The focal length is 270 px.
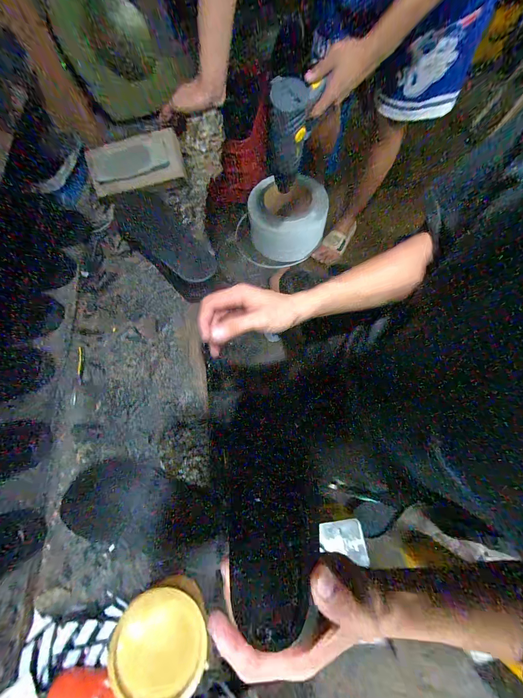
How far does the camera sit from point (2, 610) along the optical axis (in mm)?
333

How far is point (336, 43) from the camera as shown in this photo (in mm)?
434

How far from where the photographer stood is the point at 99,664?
1.043 feet

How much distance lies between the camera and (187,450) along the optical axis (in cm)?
40.7

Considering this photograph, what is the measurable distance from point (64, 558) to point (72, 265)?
46.6 cm

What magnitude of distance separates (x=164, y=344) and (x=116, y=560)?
0.318m

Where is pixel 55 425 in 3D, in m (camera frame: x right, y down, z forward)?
(-0.327, 0.121, 0.423)

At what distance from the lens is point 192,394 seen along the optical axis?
439 mm

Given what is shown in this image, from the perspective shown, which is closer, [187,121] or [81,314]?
[81,314]

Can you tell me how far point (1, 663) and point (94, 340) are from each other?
41.4cm

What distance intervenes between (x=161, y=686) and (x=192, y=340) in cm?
40.5

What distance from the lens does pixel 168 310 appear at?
1.624 feet

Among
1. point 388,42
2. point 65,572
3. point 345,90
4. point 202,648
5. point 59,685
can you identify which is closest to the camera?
point 202,648

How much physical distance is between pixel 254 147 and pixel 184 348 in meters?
0.520

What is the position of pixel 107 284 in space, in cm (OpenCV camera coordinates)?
(-28.3, -11.9, 49.0)

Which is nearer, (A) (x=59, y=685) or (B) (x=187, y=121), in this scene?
(A) (x=59, y=685)

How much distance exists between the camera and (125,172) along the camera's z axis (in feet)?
1.720

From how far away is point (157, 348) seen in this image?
47.1 centimetres

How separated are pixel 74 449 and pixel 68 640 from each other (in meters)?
0.230

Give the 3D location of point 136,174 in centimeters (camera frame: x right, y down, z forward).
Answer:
(-24.9, -34.6, 52.9)

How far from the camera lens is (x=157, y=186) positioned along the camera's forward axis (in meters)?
0.553

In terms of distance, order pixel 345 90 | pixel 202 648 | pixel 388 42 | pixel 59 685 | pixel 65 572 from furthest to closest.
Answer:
pixel 345 90, pixel 388 42, pixel 65 572, pixel 59 685, pixel 202 648

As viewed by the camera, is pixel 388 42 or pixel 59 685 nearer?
pixel 59 685
